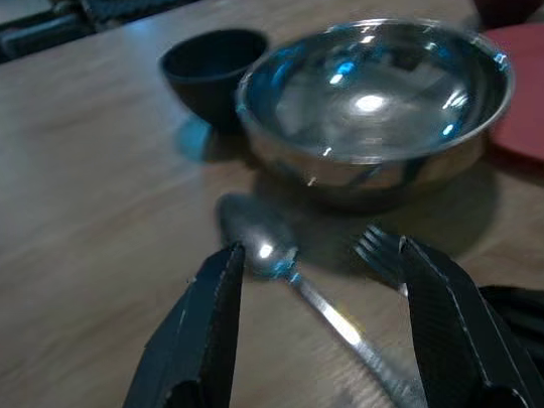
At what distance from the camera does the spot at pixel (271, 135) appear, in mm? 224 millimetres
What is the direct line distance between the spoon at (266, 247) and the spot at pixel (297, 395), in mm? 80 millimetres
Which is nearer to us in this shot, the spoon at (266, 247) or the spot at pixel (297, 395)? the spot at pixel (297, 395)
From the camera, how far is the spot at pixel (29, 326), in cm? 23.3 centimetres
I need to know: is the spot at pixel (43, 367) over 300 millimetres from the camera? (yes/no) no
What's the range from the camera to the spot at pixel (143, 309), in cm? 22.7 centimetres
